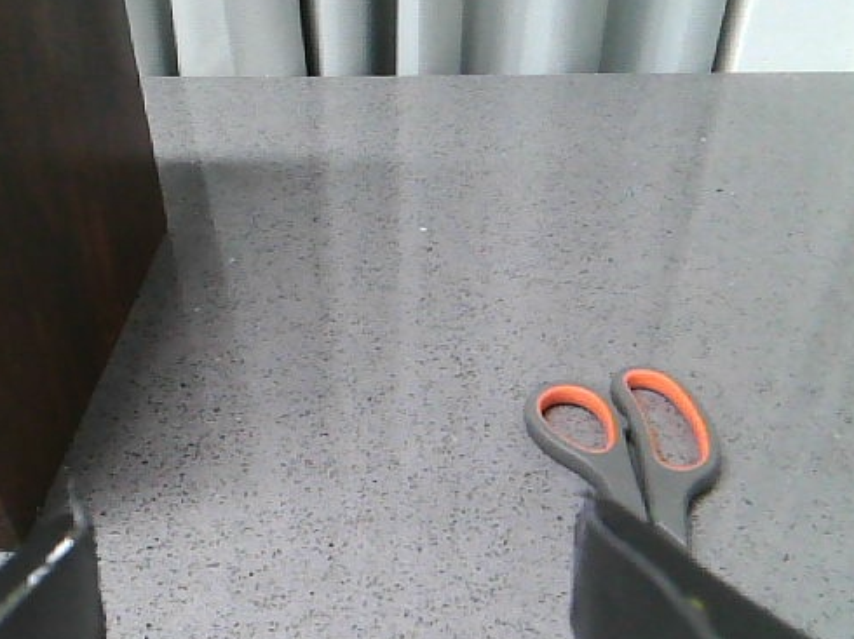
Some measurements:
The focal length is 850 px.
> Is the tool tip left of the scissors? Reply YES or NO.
YES.
